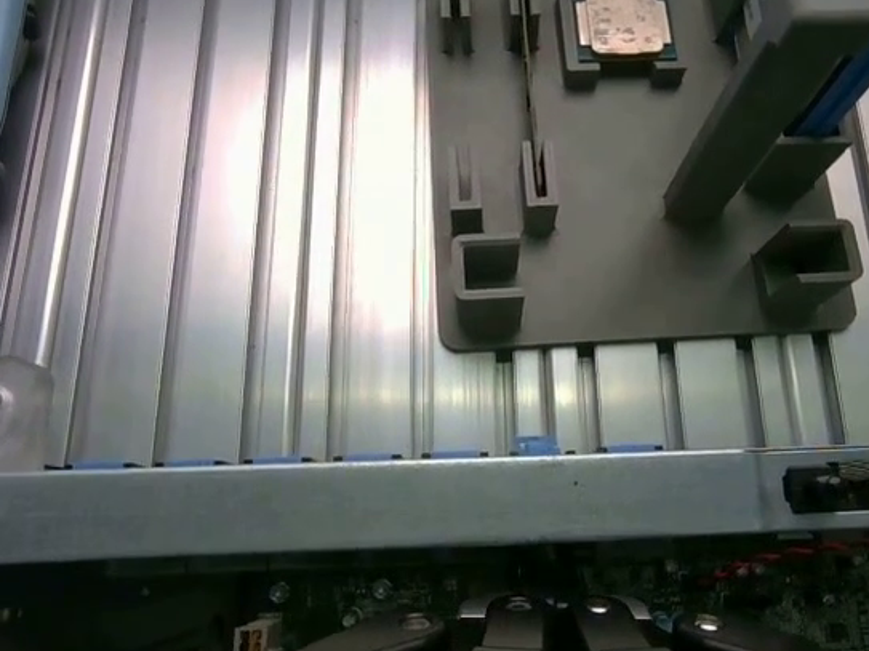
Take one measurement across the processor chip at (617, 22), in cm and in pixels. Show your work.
Physical span ≈ 4.9 cm
Endpoints: (578, 22), (668, 22)
Apparent span = 668 - 578 = 90 px
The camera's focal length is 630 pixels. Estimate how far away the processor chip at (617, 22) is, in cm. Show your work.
Depth = focal length * physical span / apparent span = 630 * 4.9 / 90 = 34.3 cm
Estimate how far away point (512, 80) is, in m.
0.342
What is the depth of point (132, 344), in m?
0.298
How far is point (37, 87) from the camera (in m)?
0.334
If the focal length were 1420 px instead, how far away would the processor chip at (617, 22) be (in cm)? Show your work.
Depth = focal length * physical span / apparent span = 1420 * 4.9 / 90 = 77.3 cm
